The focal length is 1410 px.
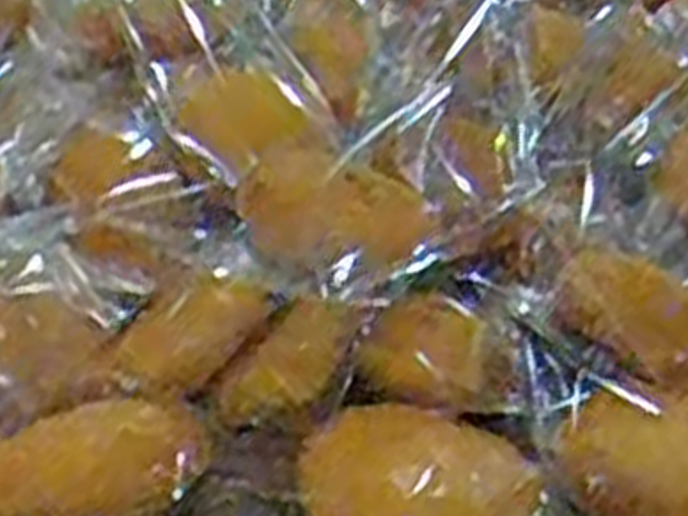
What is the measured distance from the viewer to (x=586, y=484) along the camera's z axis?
0.55m

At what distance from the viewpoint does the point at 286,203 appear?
0.62 meters

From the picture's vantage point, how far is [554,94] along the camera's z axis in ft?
2.54

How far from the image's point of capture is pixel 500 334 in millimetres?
585

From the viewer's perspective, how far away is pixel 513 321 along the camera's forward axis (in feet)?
1.96

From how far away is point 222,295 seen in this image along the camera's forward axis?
1.931 ft

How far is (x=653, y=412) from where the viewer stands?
1.805 ft

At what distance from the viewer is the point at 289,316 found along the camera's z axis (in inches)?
22.74

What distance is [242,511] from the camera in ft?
1.75
